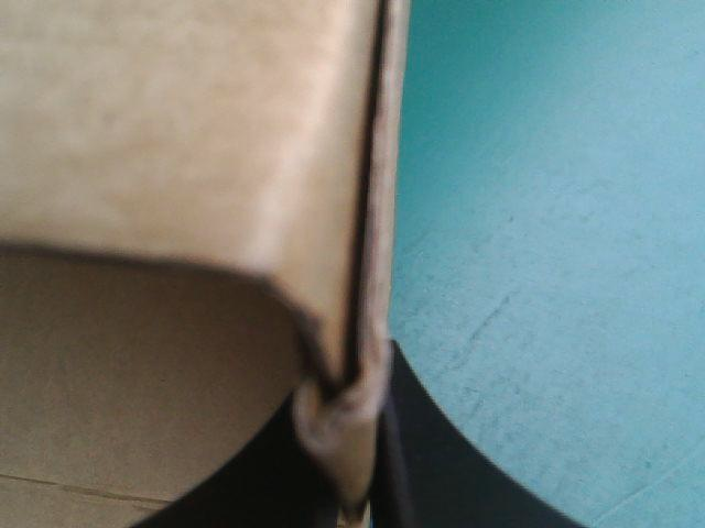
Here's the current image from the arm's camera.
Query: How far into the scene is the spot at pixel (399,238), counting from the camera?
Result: 9.5 inches
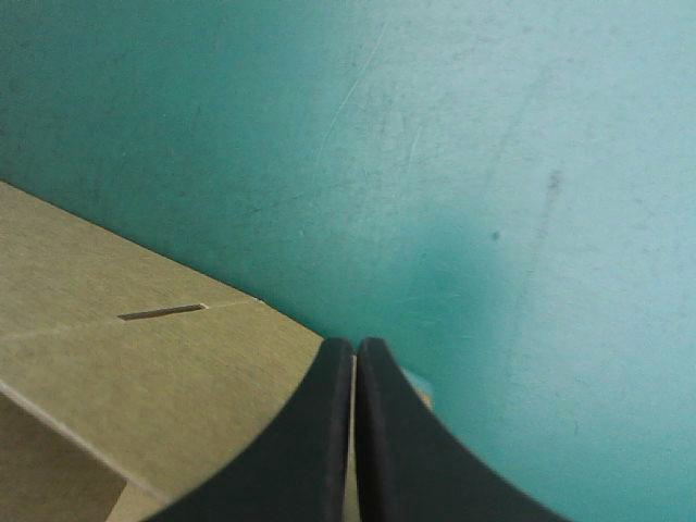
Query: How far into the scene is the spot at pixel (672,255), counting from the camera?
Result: 10.1 inches
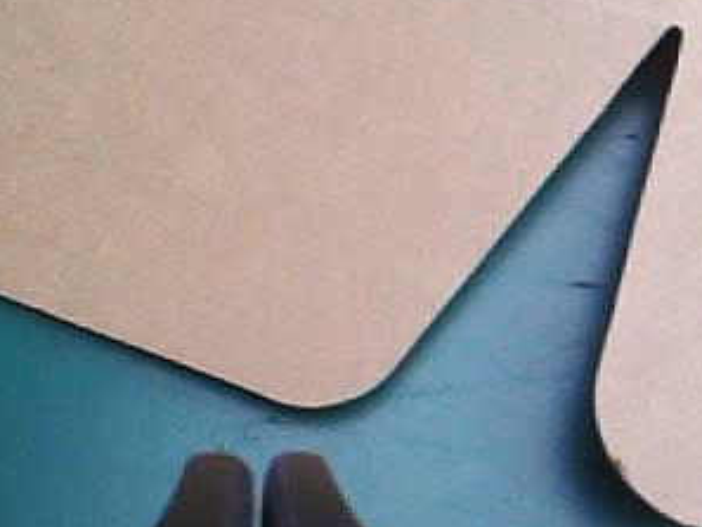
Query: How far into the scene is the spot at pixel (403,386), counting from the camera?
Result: 8.8 inches
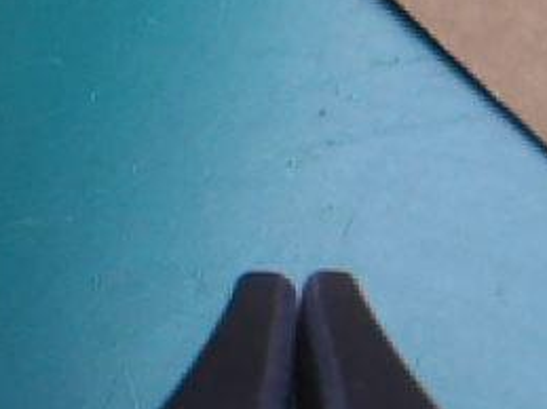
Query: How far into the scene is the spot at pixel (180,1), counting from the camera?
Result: 10.6 inches
